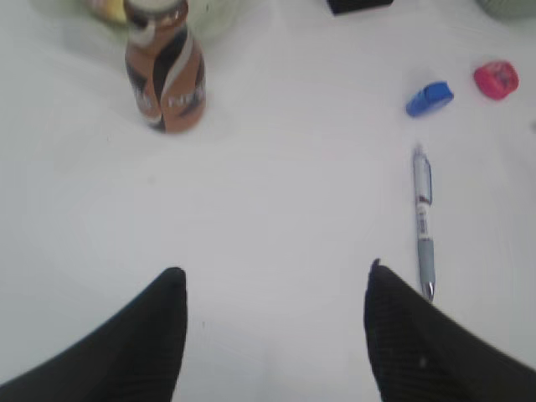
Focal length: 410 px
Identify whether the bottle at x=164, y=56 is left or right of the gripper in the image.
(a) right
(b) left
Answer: (b) left
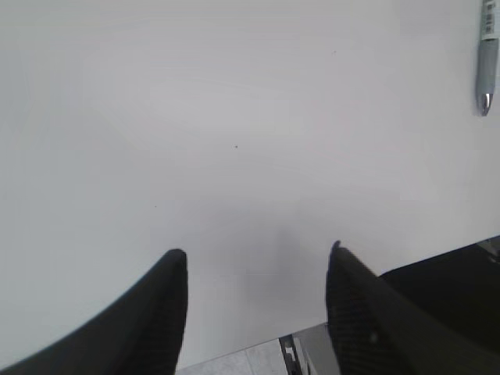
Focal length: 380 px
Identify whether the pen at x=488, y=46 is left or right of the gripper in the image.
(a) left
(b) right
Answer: (b) right
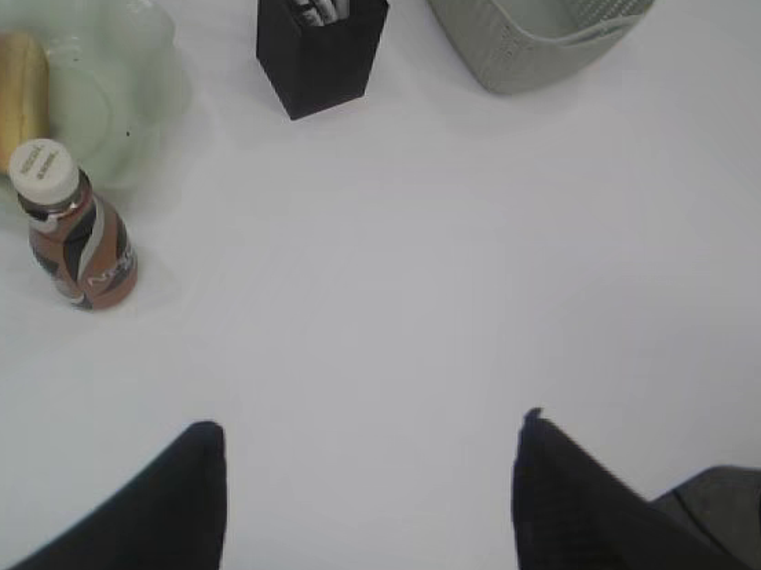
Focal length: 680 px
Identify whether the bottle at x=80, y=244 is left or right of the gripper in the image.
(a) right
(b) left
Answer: (b) left
